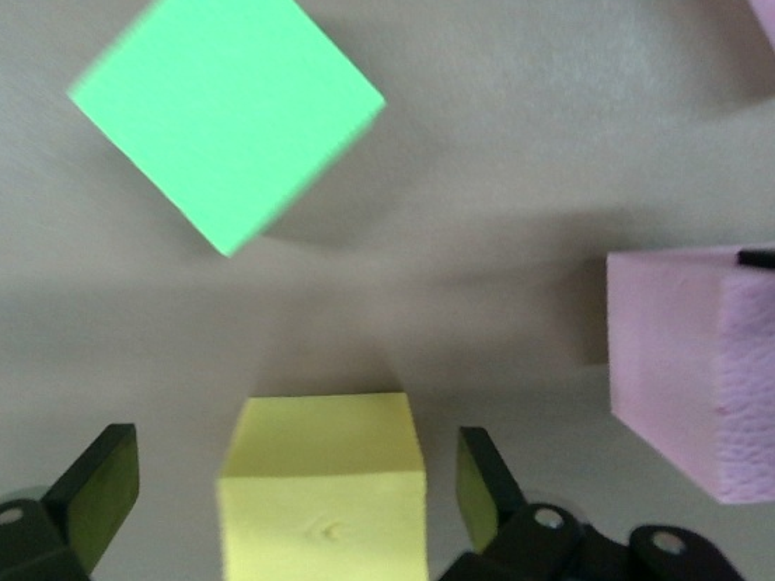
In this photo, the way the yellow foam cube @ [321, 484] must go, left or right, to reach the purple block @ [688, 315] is right.
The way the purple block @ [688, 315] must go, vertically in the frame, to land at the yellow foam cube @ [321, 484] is down.
